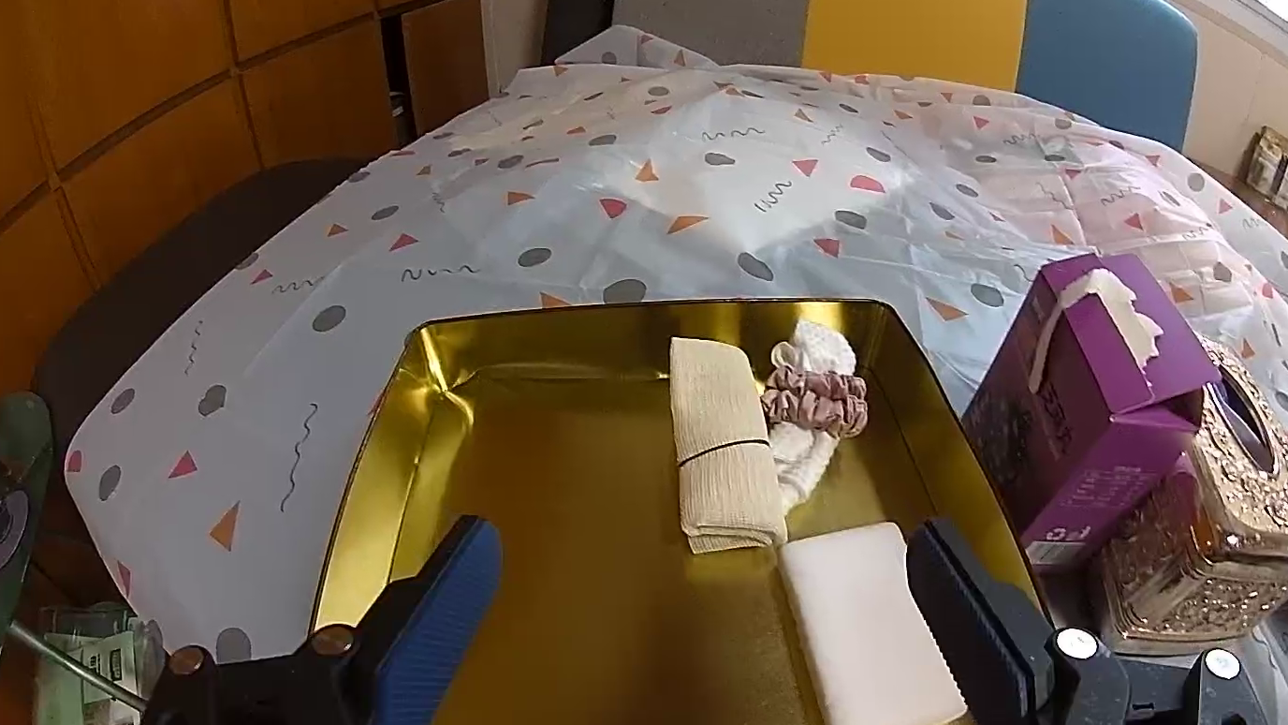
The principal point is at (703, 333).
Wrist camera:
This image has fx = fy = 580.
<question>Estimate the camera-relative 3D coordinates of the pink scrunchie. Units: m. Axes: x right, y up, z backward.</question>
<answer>(0.056, -0.022, -0.278)</answer>
